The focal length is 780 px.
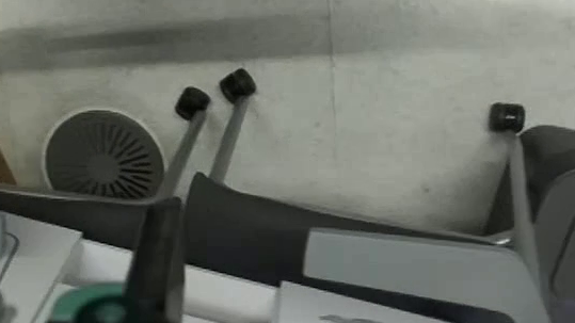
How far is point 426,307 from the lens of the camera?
975 mm

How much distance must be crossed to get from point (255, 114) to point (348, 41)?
0.707ft

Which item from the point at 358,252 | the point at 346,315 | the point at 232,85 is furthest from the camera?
the point at 232,85

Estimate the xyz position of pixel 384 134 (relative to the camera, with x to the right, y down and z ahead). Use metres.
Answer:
(0.177, -0.049, 1.442)

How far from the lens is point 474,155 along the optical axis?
1.452 m

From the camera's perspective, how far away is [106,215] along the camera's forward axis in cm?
97.9

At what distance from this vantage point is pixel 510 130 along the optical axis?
55.88 inches

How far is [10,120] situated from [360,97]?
65.6 centimetres

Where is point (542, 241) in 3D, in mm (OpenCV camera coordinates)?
(374, 118, 1169)

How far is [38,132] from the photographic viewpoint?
1.461 metres

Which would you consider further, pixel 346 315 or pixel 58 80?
pixel 58 80

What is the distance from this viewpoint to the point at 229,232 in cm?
97.7

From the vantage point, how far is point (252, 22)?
4.480ft

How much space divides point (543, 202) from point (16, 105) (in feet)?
3.077

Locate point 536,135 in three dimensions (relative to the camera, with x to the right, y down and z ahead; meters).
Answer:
(0.422, -0.044, 1.350)

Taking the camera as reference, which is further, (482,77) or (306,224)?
(482,77)

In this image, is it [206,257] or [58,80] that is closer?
[206,257]

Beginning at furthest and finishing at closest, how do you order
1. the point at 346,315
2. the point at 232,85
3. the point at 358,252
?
the point at 232,85 > the point at 346,315 > the point at 358,252

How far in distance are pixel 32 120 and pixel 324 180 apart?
562mm

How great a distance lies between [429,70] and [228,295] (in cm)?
66.1

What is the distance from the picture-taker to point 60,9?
1.366 metres

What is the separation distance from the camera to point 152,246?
0.445 feet

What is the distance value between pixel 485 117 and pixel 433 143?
4.05 inches
